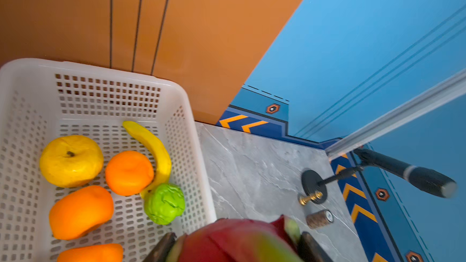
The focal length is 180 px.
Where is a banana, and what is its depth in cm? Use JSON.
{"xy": [136, 130], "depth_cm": 37.8}
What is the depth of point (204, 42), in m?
0.35
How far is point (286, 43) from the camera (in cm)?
37.9
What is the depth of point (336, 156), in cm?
83.7
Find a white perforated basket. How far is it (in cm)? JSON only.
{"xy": [52, 99], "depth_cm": 31.3}
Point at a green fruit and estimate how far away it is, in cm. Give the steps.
Location: (164, 202)
Endpoints: (154, 188), (174, 218)
Size in the image = √((174 − 154)² + (218 − 188)²) = 36 px
Real size ≈ 5.9 cm
Depth = focal length × real size ÷ size in the image = 180 × 5.9 ÷ 36 = 29.5 cm
